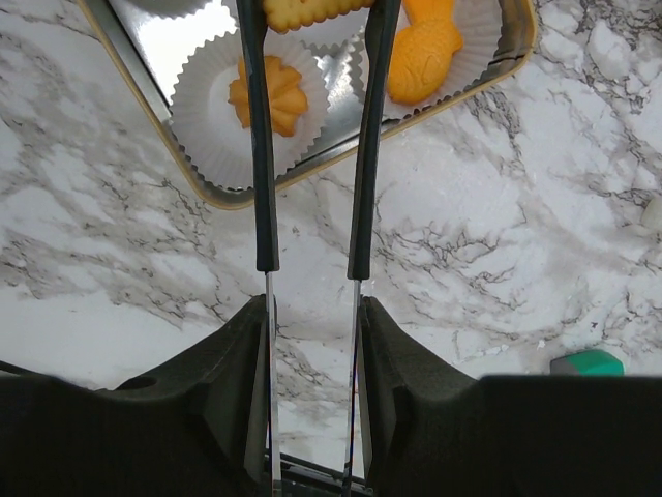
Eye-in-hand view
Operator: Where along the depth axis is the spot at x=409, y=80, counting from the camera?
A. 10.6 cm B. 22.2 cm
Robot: B
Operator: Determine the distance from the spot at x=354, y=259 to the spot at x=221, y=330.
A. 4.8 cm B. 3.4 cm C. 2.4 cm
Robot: A
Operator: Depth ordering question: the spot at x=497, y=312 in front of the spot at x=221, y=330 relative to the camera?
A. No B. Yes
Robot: A
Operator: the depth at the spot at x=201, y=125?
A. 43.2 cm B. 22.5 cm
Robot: B
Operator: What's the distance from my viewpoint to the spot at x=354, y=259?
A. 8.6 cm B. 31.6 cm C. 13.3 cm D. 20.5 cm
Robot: C
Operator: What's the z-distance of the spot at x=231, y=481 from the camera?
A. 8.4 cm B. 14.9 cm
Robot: A
